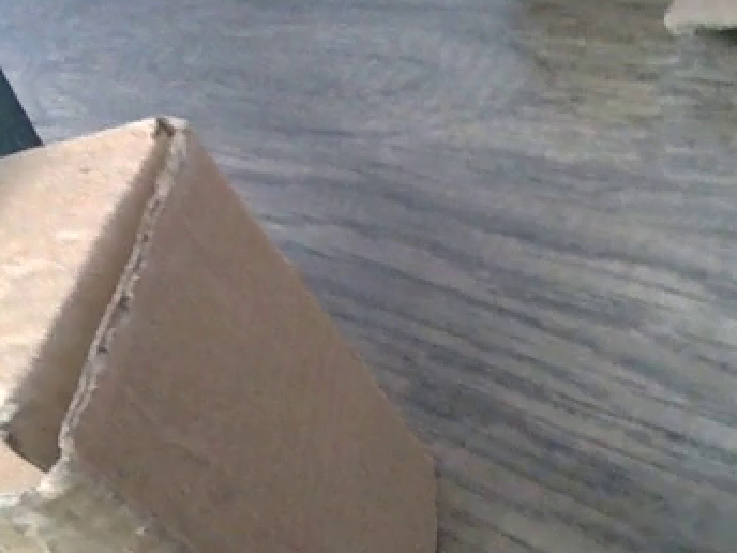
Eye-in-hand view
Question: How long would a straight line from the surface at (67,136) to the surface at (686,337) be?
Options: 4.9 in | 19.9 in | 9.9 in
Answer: 9.9 in

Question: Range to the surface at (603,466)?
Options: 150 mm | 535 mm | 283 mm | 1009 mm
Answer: 150 mm

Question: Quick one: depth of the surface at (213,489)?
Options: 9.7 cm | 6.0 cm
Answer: 9.7 cm

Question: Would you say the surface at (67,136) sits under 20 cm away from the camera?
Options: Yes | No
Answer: No

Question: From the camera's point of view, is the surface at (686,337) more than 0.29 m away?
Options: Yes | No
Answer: No

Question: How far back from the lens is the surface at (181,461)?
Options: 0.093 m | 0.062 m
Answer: 0.093 m

